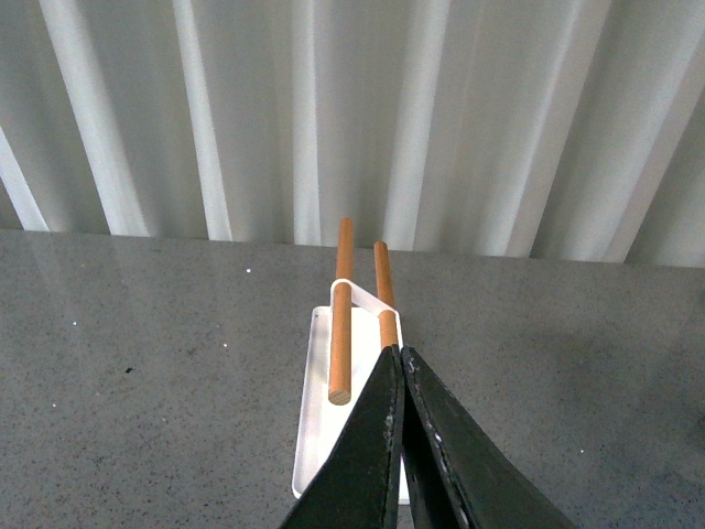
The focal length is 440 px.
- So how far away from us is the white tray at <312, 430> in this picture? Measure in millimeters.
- 399 millimeters
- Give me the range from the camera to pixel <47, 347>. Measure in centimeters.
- 48.0 centimeters
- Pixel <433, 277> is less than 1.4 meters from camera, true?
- yes
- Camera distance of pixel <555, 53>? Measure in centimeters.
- 54.5 centimeters
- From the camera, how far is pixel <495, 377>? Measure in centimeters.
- 47.3 centimeters
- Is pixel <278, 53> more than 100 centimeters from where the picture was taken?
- no
